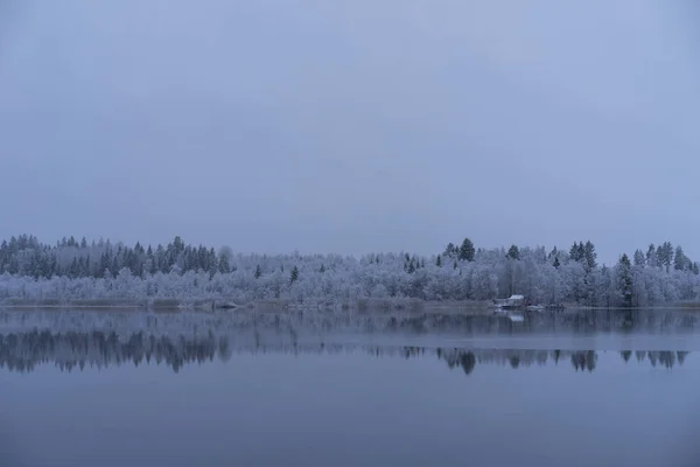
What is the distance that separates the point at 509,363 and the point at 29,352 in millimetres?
23557

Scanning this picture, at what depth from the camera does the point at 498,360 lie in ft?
99.5

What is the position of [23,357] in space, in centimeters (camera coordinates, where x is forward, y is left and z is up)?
(3144, 1527, -582)

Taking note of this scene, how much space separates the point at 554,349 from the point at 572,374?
8.89 metres

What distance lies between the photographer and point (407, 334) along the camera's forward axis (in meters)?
46.0

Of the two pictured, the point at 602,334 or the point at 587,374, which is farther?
the point at 602,334

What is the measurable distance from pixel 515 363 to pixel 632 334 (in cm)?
1983

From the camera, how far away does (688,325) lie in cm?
5828

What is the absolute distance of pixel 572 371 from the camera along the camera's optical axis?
2675 cm

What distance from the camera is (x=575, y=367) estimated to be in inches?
1107

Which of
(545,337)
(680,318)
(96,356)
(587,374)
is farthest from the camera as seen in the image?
(680,318)

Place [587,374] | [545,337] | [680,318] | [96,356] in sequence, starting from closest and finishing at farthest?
[587,374], [96,356], [545,337], [680,318]

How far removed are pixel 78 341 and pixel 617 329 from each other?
37.6m

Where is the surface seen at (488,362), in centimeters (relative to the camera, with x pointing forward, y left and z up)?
(2950, -608, -567)

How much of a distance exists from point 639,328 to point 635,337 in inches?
431

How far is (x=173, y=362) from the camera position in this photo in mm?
29500

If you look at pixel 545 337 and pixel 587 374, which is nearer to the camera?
pixel 587 374

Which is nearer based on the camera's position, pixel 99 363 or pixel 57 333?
pixel 99 363

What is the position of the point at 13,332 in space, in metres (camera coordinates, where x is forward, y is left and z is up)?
(47.41, 23.77, -6.96)

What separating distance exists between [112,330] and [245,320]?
60.9 ft

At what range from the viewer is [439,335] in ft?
145

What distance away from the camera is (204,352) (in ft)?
110

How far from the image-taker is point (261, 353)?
1318 inches
